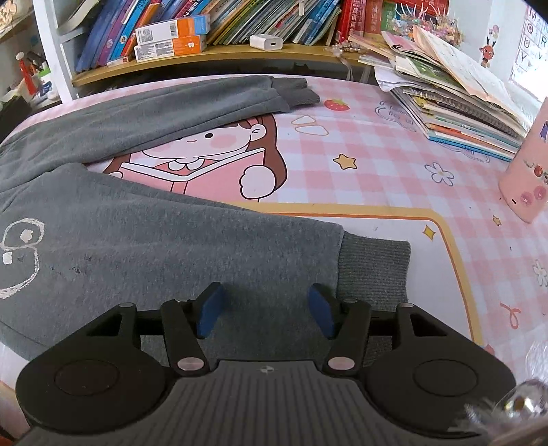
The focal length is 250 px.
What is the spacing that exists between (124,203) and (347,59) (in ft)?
1.47

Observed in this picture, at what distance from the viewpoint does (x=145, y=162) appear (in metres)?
0.25

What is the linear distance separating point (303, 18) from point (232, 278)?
51.7 cm

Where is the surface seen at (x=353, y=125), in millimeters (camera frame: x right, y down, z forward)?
(114, -134, 300)

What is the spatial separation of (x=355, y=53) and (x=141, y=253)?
516mm

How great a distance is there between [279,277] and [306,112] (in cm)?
24.9

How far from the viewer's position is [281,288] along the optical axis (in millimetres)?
154

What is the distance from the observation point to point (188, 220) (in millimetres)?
180

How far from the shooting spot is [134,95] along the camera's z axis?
34.4 cm

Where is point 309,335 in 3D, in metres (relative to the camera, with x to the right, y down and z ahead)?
(0.024, 0.059, 0.131)

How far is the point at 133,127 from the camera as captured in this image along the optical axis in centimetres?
27.0

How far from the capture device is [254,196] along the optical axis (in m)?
0.22

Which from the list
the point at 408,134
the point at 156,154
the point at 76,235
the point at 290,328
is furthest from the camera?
the point at 408,134

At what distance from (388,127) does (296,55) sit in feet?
0.77

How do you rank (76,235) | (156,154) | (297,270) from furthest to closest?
(156,154), (76,235), (297,270)

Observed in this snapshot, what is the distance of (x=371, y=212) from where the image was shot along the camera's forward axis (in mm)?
212

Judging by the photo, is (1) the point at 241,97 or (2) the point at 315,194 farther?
(1) the point at 241,97

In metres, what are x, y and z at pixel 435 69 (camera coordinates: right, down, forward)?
(0.251, -0.235, 0.260)

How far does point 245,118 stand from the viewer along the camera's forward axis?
30.2 cm

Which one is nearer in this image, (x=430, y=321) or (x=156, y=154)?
(x=430, y=321)

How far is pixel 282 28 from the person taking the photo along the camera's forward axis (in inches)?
15.89

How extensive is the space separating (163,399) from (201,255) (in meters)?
0.13
